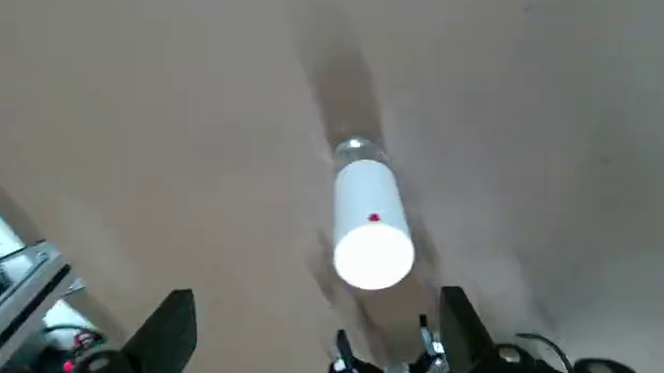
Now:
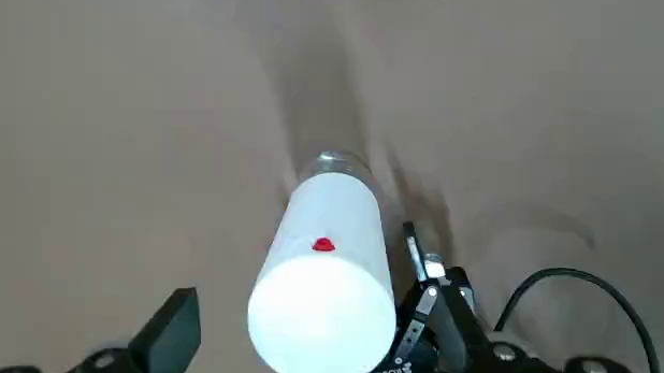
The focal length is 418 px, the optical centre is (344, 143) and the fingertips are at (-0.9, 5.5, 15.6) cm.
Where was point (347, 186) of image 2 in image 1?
[376, 170]
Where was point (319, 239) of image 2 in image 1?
[371, 214]
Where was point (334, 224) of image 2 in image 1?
[376, 201]
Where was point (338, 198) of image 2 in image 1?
[373, 180]
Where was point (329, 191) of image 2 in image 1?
[366, 175]
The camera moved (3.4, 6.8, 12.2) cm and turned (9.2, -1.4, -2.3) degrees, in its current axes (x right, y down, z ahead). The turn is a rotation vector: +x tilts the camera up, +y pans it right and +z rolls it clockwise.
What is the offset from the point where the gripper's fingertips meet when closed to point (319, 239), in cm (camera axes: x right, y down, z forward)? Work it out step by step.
Same point in image 1: (371, 214)
Lens distortion: small
Corrected for the turn = (371, 214) rotated by (-9.2, 1.4, 2.3) degrees = (378, 287)
Parallax in x = 378 - 319 = 59 px
Pixels from centre = 378 - 344 = 34 px
Depth = (focal length × move right - pixels from centre × move ahead) / parallax = (418 × 3.4 - 34 × 12.2) / 59 = (1421.2 - 414.8) / 59 = 1006.4 / 59 = 17.1 cm
Right of the camera = (x - centre x) × depth / focal length = (319 - 344) × 17.1 / 418 = -1.0 cm
Down from the camera = (y - centre y) × depth / focal length = (239 - 143) × 17.1 / 418 = 3.9 cm
From the fingertips = (right, down, depth) - fingertips = (-1.0, 3.9, 17.1) - (-0.9, 5.5, 15.6) = (-0.1, -1.6, 1.5) cm
Would the fingertips close on that exact spot? no
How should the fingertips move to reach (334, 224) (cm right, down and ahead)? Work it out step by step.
Same point in image 1: (376, 201)
Lens distortion: small
Corrected for the turn = (376, 201) rotated by (-9.2, 1.4, 2.3) degrees = (384, 273)
Parallax in x = 384 - 334 = 50 px
Pixels from centre = 384 - 344 = 40 px
Depth = (focal length × move right - pixels from centre × move ahead) / parallax = (418 × 3.4 - 40 × 12.2) / 50 = (1421.2 - 488) / 50 = 933.2 / 50 = 18.7 cm
Right of the camera = (x - centre x) × depth / focal length = (334 - 344) × 18.7 / 418 = -0.4 cm
Down from the camera = (y - centre y) × depth / focal length = (224 - 143) × 18.7 / 418 = 3.6 cm
From the fingertips = (right, down, depth) - fingertips = (-0.4, 3.6, 18.7) - (-0.9, 5.5, 15.6) = (0.5, -1.9, 3.1) cm
Would the fingertips close on that exact spot? no
